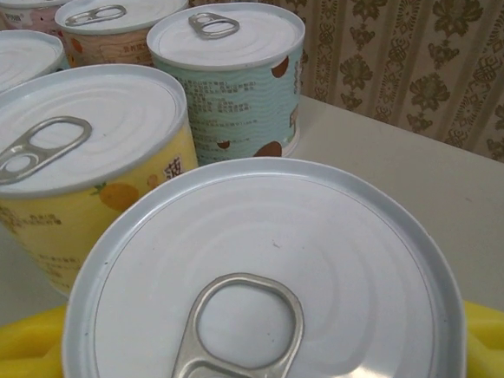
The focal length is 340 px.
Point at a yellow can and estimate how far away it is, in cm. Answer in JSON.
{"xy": [78, 141], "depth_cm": 10.4}
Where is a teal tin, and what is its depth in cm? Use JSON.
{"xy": [232, 53], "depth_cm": 14.9}
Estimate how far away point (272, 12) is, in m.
0.178
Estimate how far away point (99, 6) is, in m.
0.200
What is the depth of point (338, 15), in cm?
61.3
